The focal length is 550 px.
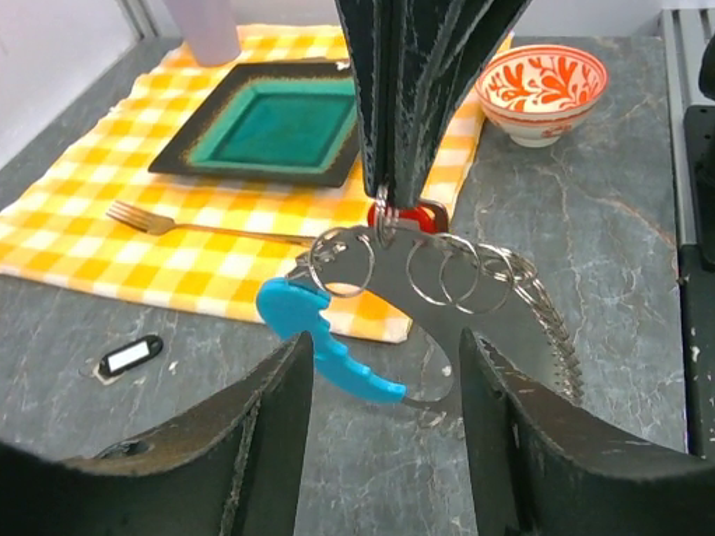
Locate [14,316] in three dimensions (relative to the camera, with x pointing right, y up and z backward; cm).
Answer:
(-29.1, -4.2, -48.1)

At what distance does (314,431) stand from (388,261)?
8.69 inches

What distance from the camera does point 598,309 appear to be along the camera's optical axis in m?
0.378

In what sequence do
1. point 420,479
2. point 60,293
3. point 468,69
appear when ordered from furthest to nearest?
1. point 60,293
2. point 420,479
3. point 468,69

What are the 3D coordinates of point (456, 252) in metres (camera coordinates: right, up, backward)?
(0.030, 0.005, -0.165)

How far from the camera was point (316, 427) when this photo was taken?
1.182 feet

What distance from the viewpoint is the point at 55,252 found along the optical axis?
51.6cm

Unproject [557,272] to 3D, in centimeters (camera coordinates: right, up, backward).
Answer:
(15.2, -0.3, -40.6)

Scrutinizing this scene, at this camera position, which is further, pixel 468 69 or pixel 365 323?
pixel 365 323

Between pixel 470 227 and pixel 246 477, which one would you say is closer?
pixel 246 477

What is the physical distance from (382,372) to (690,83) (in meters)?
0.433

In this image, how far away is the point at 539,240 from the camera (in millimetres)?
430

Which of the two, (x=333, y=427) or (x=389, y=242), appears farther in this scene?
(x=333, y=427)

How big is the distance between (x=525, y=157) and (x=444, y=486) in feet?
1.019

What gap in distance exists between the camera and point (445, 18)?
11.3cm

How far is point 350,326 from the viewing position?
0.398m

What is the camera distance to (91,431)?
39.1 cm

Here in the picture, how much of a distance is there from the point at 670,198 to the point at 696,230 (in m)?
0.041

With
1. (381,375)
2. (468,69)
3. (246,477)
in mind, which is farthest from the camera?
(381,375)

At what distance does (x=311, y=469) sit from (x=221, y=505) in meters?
0.290

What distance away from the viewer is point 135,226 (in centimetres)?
52.2

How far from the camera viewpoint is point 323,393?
376 mm

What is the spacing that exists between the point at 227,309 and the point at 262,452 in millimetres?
355
